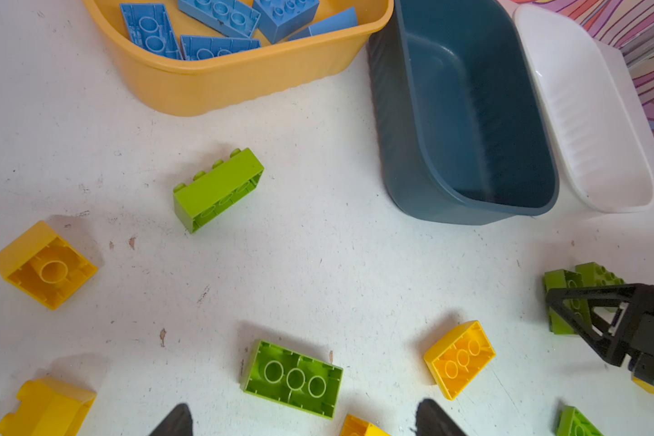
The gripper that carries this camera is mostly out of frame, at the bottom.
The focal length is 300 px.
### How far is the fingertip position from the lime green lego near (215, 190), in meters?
0.153 meters.

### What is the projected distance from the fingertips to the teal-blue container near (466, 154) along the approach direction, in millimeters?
290 millimeters.

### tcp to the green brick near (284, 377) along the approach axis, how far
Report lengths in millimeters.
85 millimeters.

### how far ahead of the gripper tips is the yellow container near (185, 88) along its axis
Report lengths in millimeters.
167 millimeters.

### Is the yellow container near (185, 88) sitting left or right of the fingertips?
Left.

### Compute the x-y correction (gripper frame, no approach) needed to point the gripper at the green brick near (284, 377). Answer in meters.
0.009 meters left; 0.076 meters down.

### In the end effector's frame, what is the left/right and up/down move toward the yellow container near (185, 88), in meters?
0.075 meters left; 0.086 meters up.

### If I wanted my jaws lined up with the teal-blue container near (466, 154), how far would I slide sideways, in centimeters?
19.2 centimeters right.

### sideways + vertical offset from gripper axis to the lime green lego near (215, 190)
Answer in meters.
0.055 meters left; 0.029 meters up.

